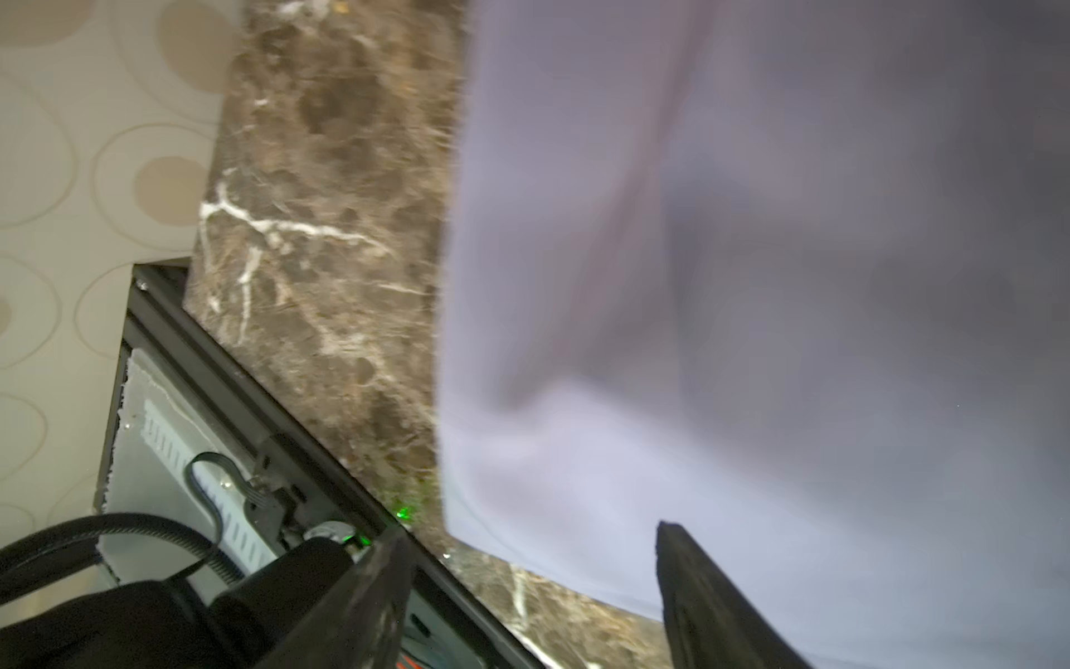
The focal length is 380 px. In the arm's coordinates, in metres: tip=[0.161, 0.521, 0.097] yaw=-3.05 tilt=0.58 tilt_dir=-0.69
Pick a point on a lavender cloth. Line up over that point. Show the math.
Lavender cloth: at (755, 326)
Going straight down, the gripper lands at: (611, 441)
Offset right in the picture ~ 0.054 m
Offset up in the picture ~ 0.050 m
Picture right, in the arm's axes = (cos(yaw), sin(yaw)) = (cos(-3.05), sin(-3.05)) = (-0.996, -0.091)
Picture up, in the arm's axes = (-sin(yaw), cos(yaw)) = (0.091, -0.996)
Move = offset right * picture right + offset up * picture up = 0.054 * (-0.996, -0.091) + 0.050 * (0.091, -0.996) = (-0.049, -0.055) m
Target = tip + move = (0.161, 0.521) + (-0.049, -0.055) = (0.112, 0.466) m
Distance to move = sqrt((-0.049)**2 + (-0.055)**2) = 0.074 m
Lined up already (within 0.02 m)? 0.074 >= 0.02, so no
